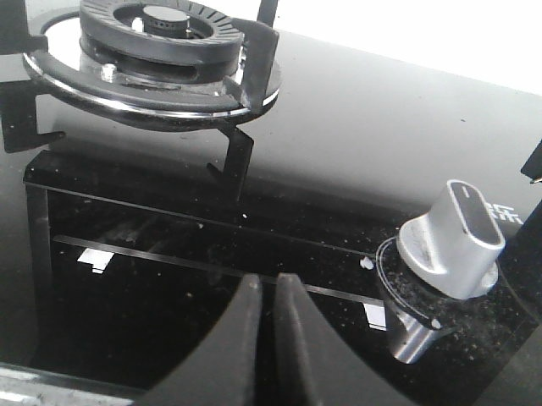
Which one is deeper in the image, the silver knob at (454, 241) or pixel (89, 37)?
pixel (89, 37)
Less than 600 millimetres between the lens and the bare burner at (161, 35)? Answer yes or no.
yes
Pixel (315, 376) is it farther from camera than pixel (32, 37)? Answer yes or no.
no
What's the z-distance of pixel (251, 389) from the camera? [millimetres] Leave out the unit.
65
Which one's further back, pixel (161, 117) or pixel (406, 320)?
pixel (161, 117)
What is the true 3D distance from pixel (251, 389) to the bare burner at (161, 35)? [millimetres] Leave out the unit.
280
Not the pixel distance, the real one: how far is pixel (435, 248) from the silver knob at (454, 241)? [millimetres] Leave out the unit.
11
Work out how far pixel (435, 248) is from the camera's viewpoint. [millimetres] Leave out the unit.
176
